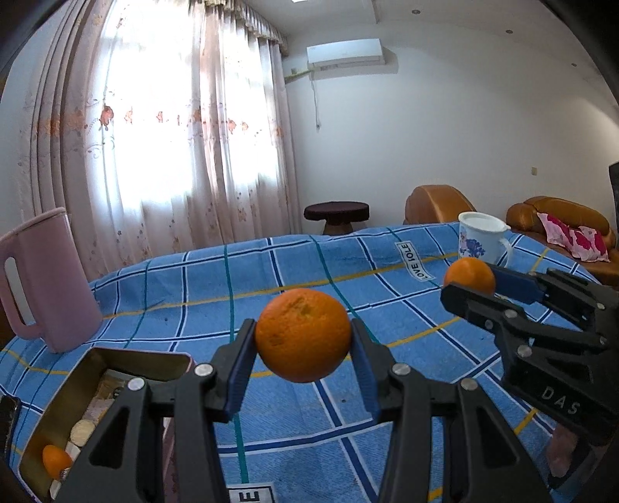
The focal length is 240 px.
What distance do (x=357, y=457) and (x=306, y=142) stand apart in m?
2.652

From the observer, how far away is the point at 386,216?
2369mm

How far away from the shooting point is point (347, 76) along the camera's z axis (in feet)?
6.214

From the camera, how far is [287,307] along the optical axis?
10.4 centimetres

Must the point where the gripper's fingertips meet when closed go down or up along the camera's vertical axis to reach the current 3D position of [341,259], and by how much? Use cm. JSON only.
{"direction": "up", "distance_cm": 4.2}

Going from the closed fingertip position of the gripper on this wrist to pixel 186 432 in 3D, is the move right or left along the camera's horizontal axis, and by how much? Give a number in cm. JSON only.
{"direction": "left", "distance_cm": 3.1}

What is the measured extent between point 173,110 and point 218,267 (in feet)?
3.865

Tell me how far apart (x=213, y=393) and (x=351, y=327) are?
0.225 ft

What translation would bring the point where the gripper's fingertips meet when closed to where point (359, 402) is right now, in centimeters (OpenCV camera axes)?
(4.8, 8.1, 3.9)

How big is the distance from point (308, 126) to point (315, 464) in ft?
8.824

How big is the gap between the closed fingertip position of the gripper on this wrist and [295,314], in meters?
0.033

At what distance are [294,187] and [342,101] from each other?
110.5cm

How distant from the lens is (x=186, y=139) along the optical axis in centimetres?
110.3

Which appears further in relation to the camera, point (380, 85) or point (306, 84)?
point (306, 84)

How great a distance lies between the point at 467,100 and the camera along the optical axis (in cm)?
156.7

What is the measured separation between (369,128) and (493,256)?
227.5 cm

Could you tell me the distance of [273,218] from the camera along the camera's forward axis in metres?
2.103

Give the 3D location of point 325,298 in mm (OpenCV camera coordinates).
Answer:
(11, 16, 111)

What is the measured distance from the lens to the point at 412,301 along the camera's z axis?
0.298m

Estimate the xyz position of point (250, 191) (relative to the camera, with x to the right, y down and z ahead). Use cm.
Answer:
(-40.5, -57.2, 176.1)

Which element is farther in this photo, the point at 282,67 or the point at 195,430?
the point at 282,67

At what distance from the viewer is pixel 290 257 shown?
0.383m

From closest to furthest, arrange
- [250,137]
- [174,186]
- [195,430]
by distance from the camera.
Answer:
1. [195,430]
2. [174,186]
3. [250,137]

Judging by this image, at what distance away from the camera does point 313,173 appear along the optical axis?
2441 mm

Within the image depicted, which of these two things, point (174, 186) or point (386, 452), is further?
point (174, 186)

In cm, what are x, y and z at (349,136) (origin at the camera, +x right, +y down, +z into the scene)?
(48.7, -134.0, 218.5)

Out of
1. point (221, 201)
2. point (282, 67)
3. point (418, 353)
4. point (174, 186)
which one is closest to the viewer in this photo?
point (418, 353)
